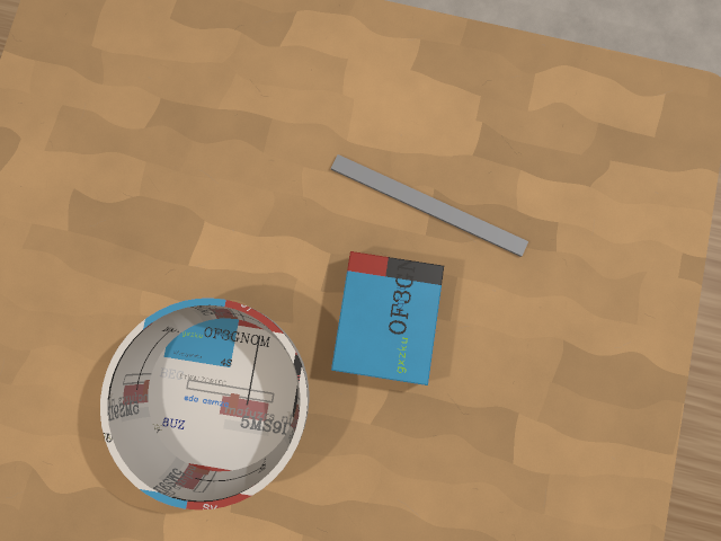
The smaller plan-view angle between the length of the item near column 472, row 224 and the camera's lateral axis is 25 degrees.
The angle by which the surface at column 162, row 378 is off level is 0 degrees.
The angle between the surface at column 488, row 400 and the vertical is 90 degrees.
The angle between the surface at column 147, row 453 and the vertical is 9 degrees.
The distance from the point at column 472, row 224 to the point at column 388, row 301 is 3 in.
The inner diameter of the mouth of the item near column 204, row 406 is 4 in.
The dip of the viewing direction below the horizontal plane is 83 degrees.
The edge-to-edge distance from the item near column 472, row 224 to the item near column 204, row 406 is 4 in.
